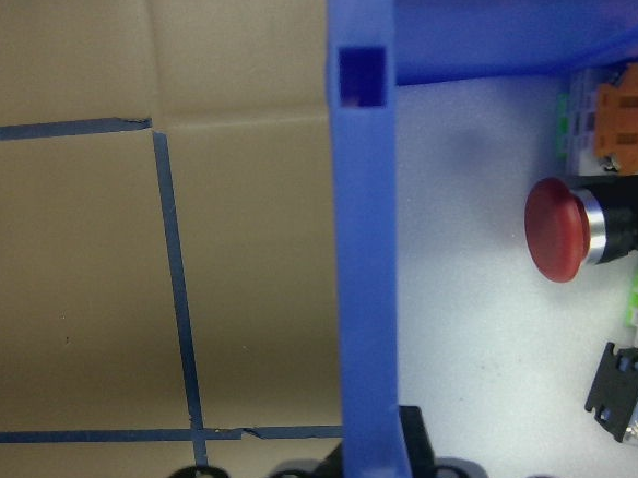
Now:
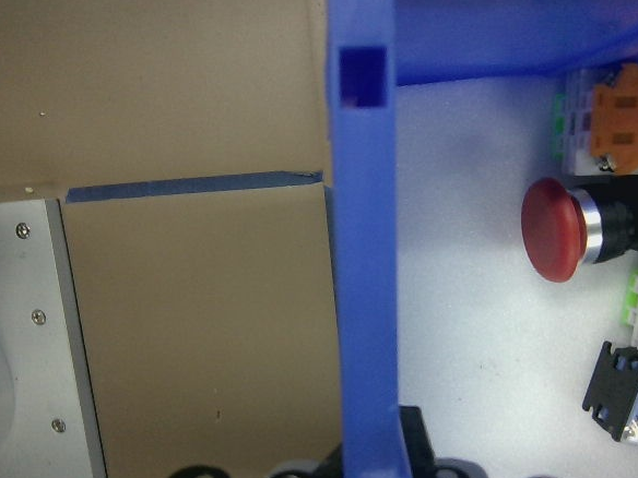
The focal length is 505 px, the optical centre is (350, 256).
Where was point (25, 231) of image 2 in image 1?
out of view
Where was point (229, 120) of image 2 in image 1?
[68, 71]
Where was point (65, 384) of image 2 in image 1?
out of view
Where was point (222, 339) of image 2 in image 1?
[68, 271]
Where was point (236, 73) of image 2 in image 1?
[73, 28]
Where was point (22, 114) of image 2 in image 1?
out of view
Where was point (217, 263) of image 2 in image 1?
[62, 201]
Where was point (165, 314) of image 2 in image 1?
[16, 249]
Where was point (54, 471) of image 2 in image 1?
out of view
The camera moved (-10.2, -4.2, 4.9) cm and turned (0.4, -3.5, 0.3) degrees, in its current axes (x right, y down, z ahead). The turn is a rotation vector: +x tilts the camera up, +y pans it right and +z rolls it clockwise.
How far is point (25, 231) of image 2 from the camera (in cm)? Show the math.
Match in image 1: out of view, so can't triangulate
Depth by eye ≈ 34.4 cm
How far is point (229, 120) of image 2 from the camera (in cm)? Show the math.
Match in image 1: (68, 71)
Lens distortion: small
With the camera's turn undone = (68, 71) rotated by (-0.4, 3.5, -0.3) degrees = (107, 82)
Parallax in x = 107 − 229 = -122 px
Pixels from centre = 107 − 350 = -243 px
Depth = (focal length × move right − pixels from centre × move ahead) / parallax = (505 × (-10.2) − (-243) × 4.9) / (-122) = (-5151 − (-1190.7)) / (-122) = -3960.3 / (-122) = 32.5 cm
